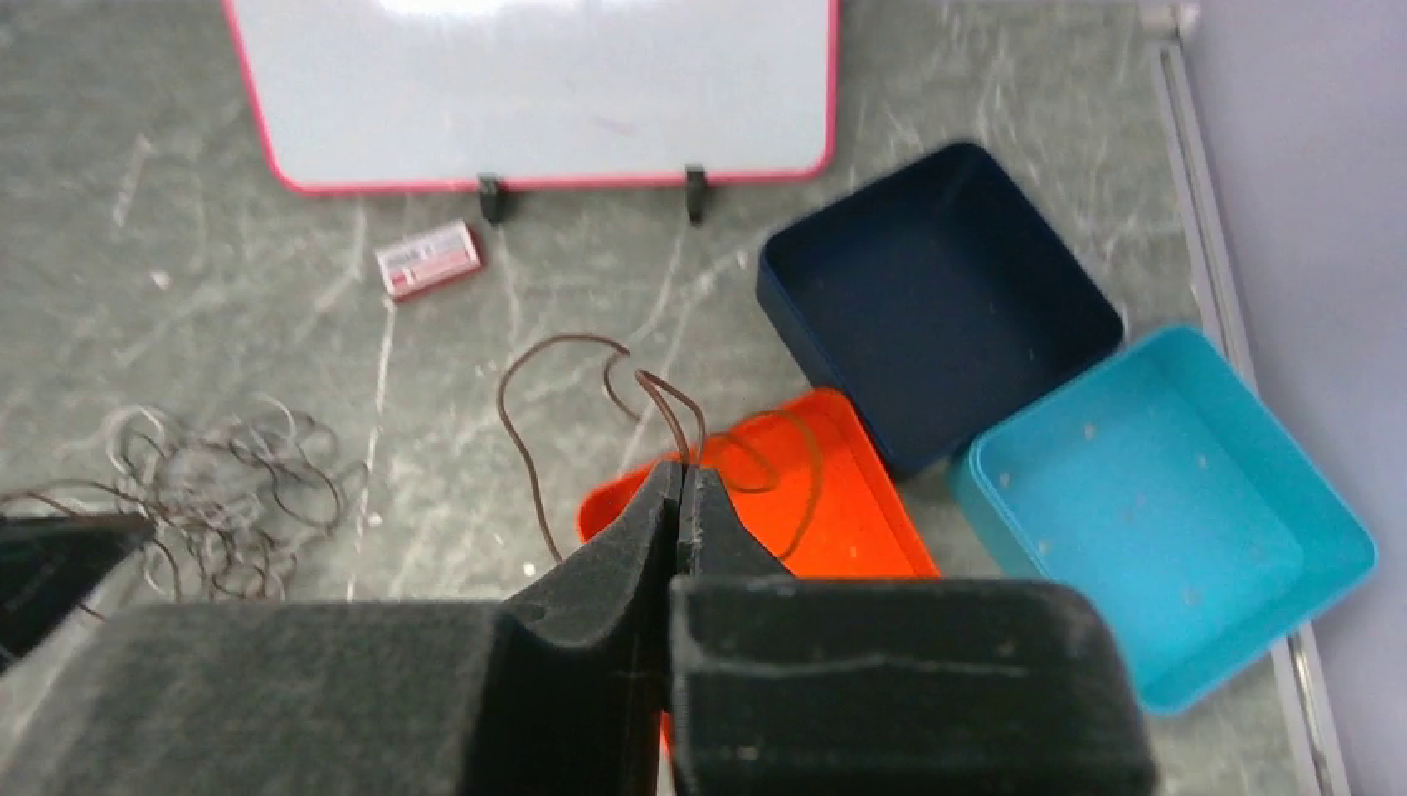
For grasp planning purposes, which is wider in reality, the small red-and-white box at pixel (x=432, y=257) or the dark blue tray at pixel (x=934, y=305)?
the dark blue tray

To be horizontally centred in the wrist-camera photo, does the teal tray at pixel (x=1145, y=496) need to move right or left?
left

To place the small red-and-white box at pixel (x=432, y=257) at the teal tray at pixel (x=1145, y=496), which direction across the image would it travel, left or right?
right

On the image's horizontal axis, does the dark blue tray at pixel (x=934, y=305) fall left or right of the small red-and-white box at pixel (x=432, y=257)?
right

